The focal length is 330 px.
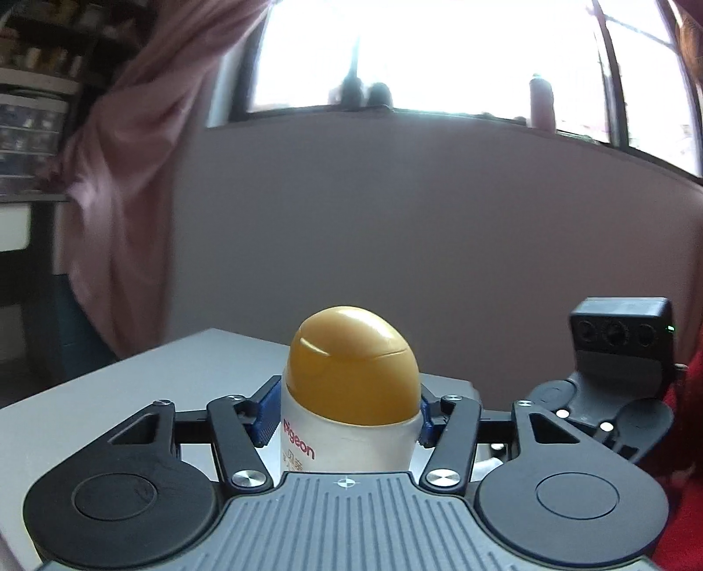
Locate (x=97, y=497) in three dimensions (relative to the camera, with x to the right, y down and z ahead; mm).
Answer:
(-54, 41, 48)

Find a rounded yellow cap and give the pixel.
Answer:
(351, 365)

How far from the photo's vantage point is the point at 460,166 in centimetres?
77.9

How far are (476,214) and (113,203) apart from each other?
43.39 inches

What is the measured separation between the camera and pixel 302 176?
0.891m

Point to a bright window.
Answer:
[418, 52]

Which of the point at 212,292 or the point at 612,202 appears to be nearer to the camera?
the point at 612,202

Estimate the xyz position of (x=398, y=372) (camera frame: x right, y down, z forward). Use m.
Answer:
(0.017, 0.021, 0.110)

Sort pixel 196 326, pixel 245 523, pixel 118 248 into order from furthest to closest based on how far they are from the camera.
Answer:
pixel 196 326
pixel 118 248
pixel 245 523

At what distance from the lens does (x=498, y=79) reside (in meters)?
0.792

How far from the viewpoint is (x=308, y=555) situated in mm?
45

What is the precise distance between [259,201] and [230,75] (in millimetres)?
596

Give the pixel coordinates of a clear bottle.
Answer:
(347, 443)

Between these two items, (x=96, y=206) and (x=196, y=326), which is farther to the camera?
(x=196, y=326)

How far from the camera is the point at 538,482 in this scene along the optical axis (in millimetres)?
56

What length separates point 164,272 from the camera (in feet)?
3.381

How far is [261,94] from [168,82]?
35.9 cm

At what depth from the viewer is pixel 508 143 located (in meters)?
0.733

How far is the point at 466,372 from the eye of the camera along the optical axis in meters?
0.843

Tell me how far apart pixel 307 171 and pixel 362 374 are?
35.17 inches

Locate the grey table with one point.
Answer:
(131, 395)
